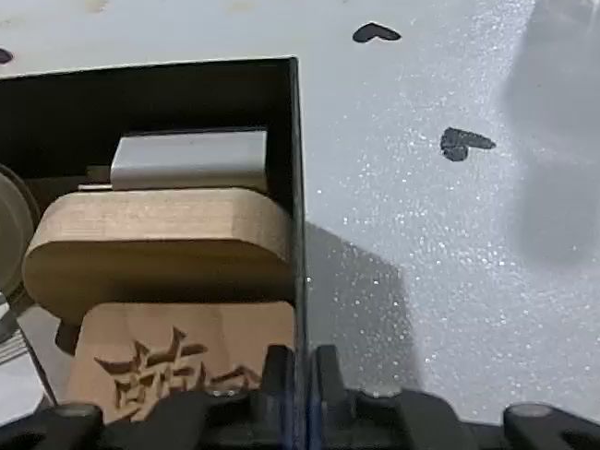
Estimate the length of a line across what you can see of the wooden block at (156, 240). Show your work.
Real span ≈ 3.4 cm
Edge pixels: (156, 191), (158, 302)
Span in the image = sqrt((158 - 156)^2 + (302 - 191)^2) = 111 px
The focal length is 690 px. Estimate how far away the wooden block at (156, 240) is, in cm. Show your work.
Depth = focal length * real span / span in the image = 690 * 3.4 / 111 = 21.1 cm
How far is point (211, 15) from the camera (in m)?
0.41
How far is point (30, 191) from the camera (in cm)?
24.4
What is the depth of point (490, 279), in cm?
23.2
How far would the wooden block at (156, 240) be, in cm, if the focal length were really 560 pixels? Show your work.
Depth = focal length * real span / span in the image = 560 * 3.4 / 111 = 17.2 cm
